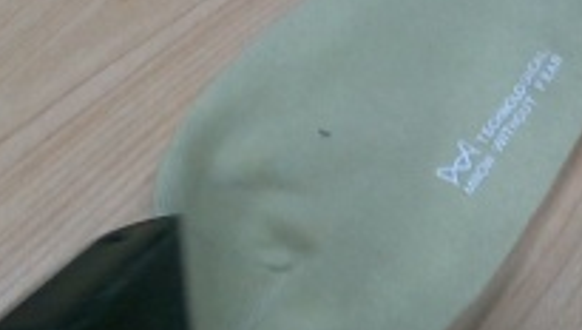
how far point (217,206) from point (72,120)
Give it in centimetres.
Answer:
4.7 cm
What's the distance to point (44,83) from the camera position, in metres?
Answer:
0.175 m
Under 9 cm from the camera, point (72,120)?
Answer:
no
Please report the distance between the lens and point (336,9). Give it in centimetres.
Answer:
17.2 cm
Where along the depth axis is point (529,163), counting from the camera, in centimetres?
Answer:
14.7 cm
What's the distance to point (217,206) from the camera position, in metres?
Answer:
0.149 m
